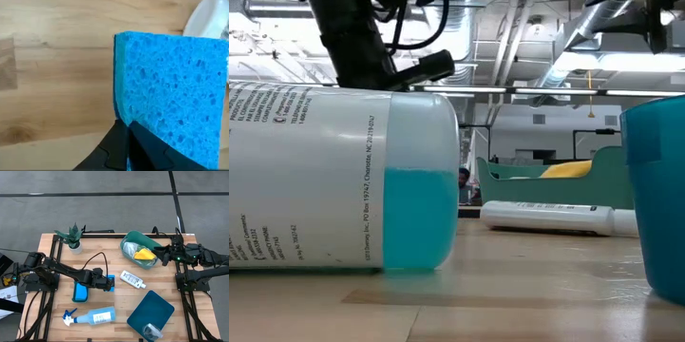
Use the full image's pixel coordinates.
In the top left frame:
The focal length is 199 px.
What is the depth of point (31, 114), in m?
0.160
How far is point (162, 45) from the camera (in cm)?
10.1
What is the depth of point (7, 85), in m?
0.152
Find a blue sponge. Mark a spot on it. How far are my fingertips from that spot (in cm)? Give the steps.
Where the fingertips would meet: at (129, 129), depth ≈ 11.0 cm
Blue sponge: at (173, 96), depth ≈ 10.5 cm
Forward = object depth - fingertip depth = 10.5 - 11.0 = -0.5 cm
Right of the fingertips ≈ 2.3 cm
Down from the fingertips ≈ -1.8 cm
Total distance = sqrt(forward^2 + right^2 + down^2) = sqrt((-0.5)^2 + 2.3^2 + (-1.8)^2) = 3.0 cm
